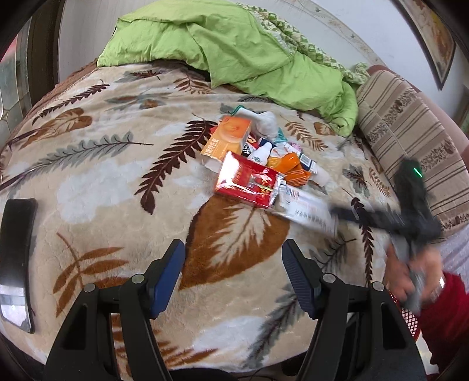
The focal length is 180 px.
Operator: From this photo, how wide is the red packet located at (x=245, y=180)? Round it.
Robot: Best guess: 7 cm.
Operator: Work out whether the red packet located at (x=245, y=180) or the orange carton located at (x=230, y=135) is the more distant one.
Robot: The orange carton is the farther one.
